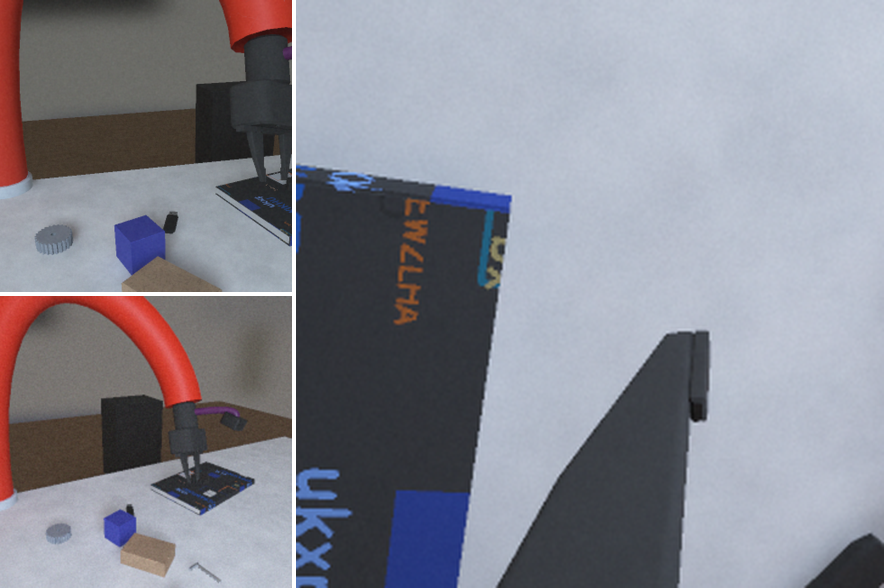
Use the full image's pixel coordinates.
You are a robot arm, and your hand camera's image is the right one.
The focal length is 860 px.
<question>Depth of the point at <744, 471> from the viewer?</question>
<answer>Somewhere near 24.7 cm.</answer>
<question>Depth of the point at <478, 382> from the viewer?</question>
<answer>Somewhere near 21.6 cm.</answer>
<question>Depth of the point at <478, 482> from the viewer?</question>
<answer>Somewhere near 24.1 cm.</answer>
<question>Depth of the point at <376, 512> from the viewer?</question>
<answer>Somewhere near 22.6 cm.</answer>
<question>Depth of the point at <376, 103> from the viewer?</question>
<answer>Somewhere near 20.7 cm.</answer>
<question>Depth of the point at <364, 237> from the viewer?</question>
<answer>Somewhere near 20.3 cm.</answer>
